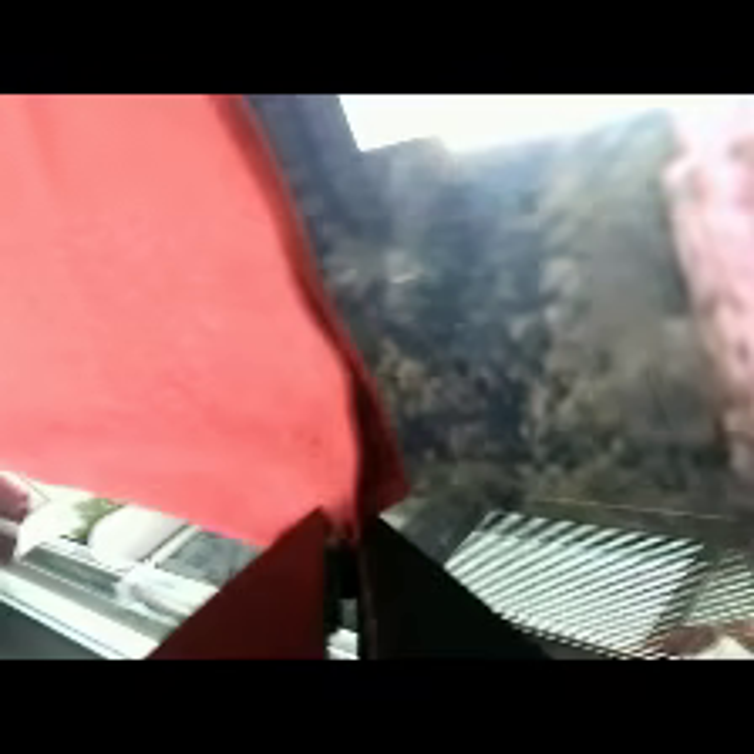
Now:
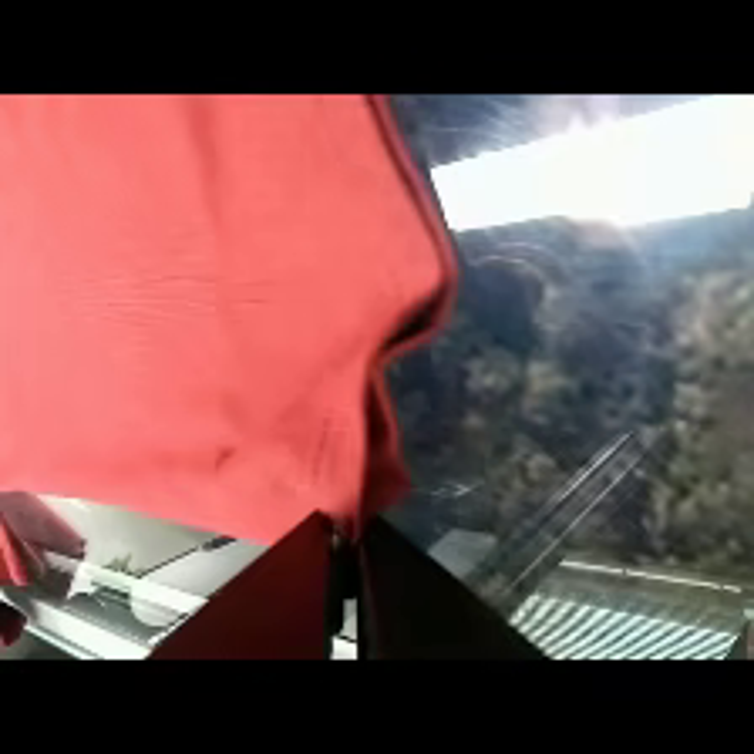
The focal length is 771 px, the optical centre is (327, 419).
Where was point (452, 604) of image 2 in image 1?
on the gripper
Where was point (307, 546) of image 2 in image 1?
on the gripper
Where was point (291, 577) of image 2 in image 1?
on the gripper
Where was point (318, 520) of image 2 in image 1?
on the gripper
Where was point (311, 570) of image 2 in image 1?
on the gripper
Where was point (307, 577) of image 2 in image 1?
on the gripper
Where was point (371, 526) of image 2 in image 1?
on the gripper
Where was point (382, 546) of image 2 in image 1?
on the gripper
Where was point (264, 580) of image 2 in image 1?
on the gripper
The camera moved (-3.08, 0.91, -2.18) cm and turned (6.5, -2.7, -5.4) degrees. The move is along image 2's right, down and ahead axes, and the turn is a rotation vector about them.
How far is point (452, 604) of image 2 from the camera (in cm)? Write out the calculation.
In image 1: it moves with the camera, so can't triangulate
Depth by eye ≈ 11.4 cm
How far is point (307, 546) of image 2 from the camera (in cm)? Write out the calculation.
In image 1: it moves with the camera, so can't triangulate
Depth by eye ≈ 13.6 cm
